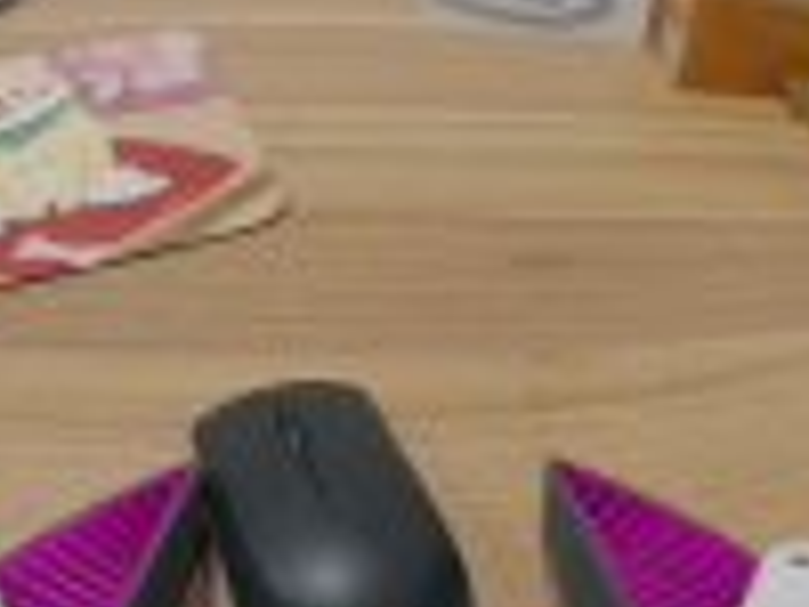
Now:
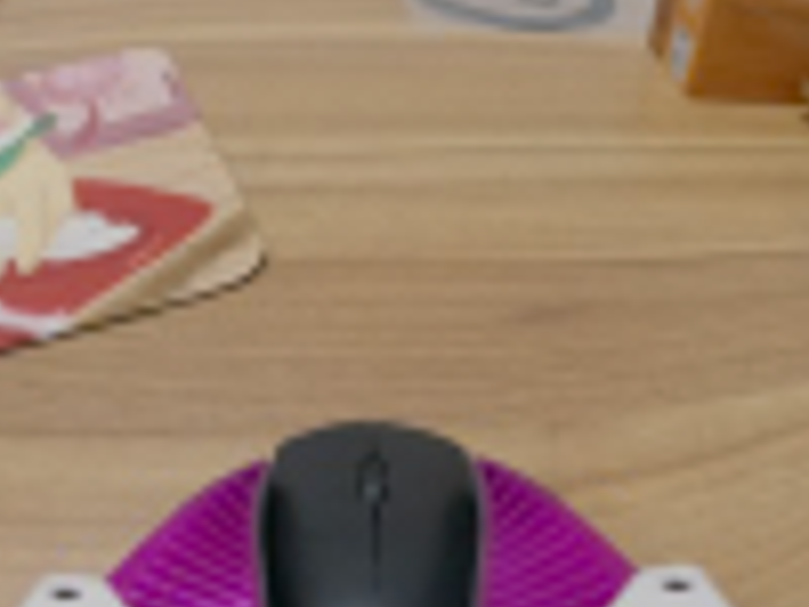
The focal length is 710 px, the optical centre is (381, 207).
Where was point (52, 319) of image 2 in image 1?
[90, 252]
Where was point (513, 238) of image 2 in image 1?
[508, 198]
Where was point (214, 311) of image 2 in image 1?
[238, 248]
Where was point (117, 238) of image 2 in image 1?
[151, 187]
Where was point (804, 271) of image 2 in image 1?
[779, 239]
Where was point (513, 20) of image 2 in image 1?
[519, 16]
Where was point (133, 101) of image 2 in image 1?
[166, 74]
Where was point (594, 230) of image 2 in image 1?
[582, 195]
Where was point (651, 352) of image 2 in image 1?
[629, 297]
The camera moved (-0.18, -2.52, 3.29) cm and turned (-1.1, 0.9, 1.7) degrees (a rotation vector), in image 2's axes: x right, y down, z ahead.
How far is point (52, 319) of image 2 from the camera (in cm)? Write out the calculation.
Match in image 1: (90, 252)
Lens distortion: too large to triangulate
Depth ≈ 24.1 cm
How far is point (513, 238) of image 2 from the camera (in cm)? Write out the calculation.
Match in image 1: (508, 198)
Lens distortion: small
With the camera's turn undone = (508, 198) rotated by (1.1, -0.9, -1.7) degrees = (496, 181)
Disparity in y = 181 − 238 = -57 px
Pixels from centre = 181 − 207 = -26 px
Depth = (focal length × move down − pixels from centre × move ahead) ÷ disparity = (710 × (-2.52) − (-26) × 3.29) ÷ (-57) = (-1789.2 − (-85.54)) ÷ (-57) = -1703.66 ÷ (-57) = 29.9 cm
